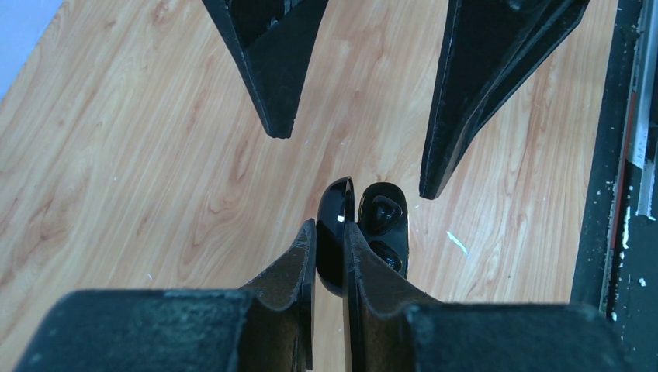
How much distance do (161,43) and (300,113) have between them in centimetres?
21.7

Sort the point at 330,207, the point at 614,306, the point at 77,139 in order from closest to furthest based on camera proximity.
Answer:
1. the point at 330,207
2. the point at 614,306
3. the point at 77,139

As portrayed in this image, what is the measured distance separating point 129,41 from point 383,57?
1.103ft

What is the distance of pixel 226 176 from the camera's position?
1.244ft

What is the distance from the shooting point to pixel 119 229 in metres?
0.374

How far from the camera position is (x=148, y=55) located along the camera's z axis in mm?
432

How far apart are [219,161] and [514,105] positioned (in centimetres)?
33.8

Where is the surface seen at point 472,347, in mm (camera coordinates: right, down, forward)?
(13, 15, 32)

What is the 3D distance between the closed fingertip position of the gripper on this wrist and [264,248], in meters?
0.222

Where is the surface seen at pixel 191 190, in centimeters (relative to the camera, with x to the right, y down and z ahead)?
(-16.3, 0.1, 37.9)

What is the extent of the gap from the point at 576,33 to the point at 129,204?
1.819ft

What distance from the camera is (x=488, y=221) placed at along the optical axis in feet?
1.120

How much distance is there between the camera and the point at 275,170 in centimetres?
37.6

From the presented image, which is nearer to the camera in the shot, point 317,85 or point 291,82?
point 291,82

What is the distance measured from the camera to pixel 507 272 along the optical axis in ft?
1.073

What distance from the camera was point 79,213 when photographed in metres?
0.383

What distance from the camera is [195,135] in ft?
1.299

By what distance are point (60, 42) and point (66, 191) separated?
0.716ft

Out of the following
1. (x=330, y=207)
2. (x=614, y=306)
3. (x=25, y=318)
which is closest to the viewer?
(x=330, y=207)

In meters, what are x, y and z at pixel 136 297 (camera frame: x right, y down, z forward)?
(-0.020, 0.011, 0.034)

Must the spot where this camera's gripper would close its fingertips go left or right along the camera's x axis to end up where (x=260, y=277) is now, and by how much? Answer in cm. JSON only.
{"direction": "left", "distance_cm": 1.8}

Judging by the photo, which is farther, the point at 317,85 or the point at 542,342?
the point at 317,85

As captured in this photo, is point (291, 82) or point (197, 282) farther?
point (197, 282)

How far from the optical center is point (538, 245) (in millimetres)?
331

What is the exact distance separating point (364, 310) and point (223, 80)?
40.6 centimetres

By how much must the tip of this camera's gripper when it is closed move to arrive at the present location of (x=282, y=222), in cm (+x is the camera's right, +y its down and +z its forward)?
(-5.4, 1.8, 21.1)

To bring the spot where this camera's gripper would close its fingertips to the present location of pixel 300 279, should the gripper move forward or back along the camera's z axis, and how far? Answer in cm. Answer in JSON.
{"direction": "back", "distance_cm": 6.5}
